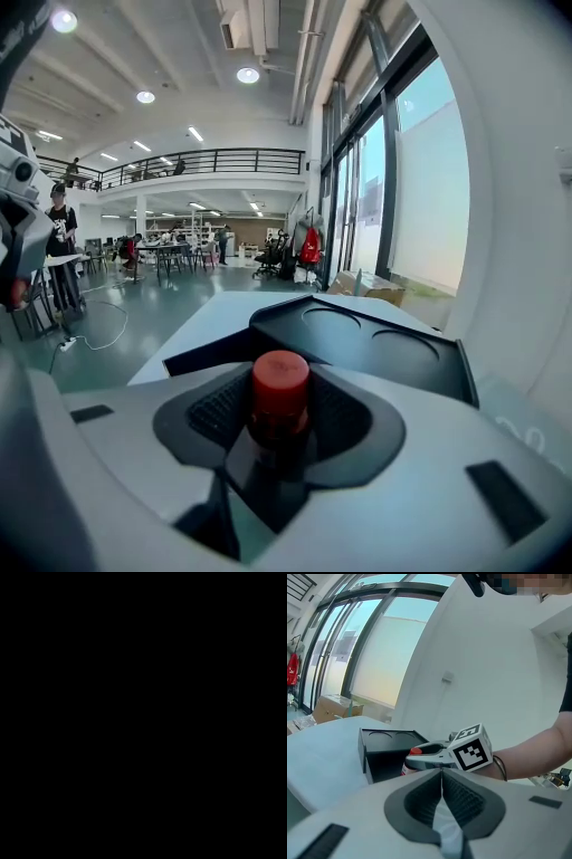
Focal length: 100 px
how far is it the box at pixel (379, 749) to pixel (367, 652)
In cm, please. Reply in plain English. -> The 3D distance between the box at pixel (379, 749) and pixel (367, 652) comes to 158.3 cm.
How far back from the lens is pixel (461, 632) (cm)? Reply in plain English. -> As far as I can tell, pixel (461, 632) is 77.3 cm from the camera.
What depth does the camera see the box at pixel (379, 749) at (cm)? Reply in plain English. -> Measured from the camera, the box at pixel (379, 749) is 26.7 cm away.
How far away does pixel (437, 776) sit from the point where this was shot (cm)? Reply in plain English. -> The photo places pixel (437, 776) at a depth of 9.3 cm.
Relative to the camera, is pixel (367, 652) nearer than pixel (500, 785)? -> No.
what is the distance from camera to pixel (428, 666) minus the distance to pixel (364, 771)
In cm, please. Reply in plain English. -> Subtracting the depth of pixel (364, 771) from that of pixel (428, 666) gives 60.6 cm.
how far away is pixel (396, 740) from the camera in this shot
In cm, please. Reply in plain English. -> Pixel (396, 740) is at a depth of 35.6 cm.
